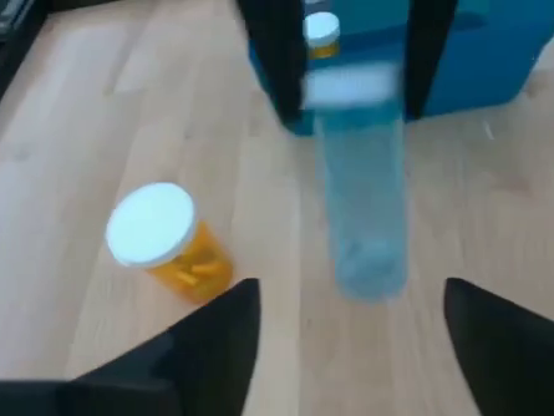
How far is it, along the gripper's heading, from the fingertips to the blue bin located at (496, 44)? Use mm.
Approximately 157 mm
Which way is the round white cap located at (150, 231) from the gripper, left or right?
Left
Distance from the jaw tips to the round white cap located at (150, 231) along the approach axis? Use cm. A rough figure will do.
Approximately 8 cm
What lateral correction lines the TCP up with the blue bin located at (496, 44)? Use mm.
92 mm to the right
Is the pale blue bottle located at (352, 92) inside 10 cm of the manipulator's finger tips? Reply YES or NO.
YES
